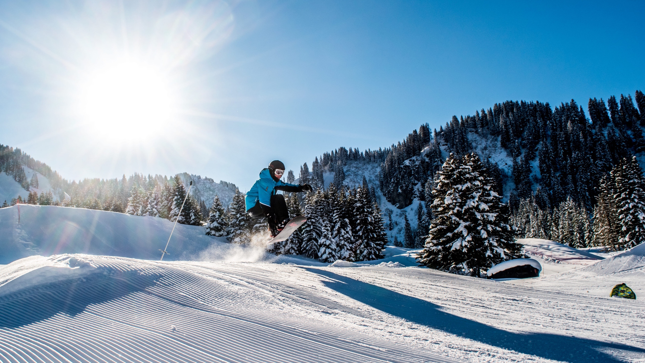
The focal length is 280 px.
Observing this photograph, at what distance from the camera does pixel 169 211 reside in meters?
48.3

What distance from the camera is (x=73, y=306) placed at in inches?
170

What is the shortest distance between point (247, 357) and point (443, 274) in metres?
12.8

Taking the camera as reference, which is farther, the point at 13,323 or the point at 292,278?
the point at 292,278

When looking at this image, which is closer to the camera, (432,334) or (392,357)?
(392,357)

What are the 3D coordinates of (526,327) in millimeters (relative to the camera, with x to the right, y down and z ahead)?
(3765, 2679, 5129)

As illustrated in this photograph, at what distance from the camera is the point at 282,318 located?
14.6 ft

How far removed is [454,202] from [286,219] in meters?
14.1

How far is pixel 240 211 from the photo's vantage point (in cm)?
3925

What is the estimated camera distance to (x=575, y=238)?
168 feet

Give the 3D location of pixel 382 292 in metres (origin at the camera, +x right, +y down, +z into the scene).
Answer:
(1.81, 3.33, 8.41)

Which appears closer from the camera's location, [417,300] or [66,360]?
[66,360]

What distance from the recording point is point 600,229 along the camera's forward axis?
128 ft

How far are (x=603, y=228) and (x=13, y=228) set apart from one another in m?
66.8

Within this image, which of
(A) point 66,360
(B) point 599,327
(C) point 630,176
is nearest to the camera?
(A) point 66,360

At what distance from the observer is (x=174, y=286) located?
224 inches

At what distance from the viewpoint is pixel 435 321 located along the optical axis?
541 cm

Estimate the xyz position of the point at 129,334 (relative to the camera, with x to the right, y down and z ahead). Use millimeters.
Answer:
(-2309, 1831, 3326)

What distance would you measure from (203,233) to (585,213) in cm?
7128

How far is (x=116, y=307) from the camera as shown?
4375 mm

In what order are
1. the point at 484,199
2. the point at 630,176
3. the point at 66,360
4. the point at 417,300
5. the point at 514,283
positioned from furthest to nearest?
the point at 630,176
the point at 484,199
the point at 514,283
the point at 417,300
the point at 66,360

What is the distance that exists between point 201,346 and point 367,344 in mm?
1944

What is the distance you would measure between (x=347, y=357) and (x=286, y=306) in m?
2.64
